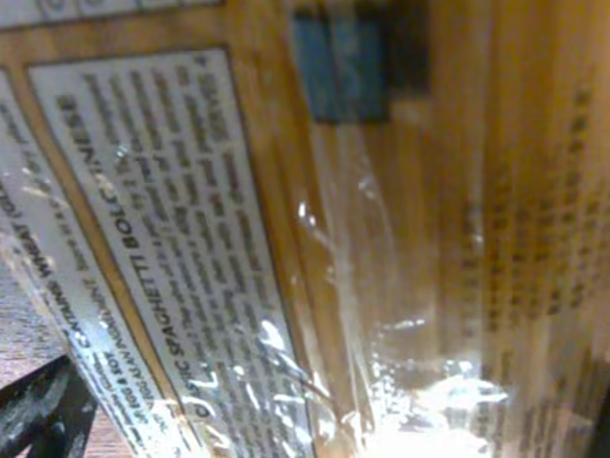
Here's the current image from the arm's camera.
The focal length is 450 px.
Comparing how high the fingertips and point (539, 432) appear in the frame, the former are higher.
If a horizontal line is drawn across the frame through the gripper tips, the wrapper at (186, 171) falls above it.
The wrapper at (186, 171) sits 6.7 centimetres from the gripper's fingertips.
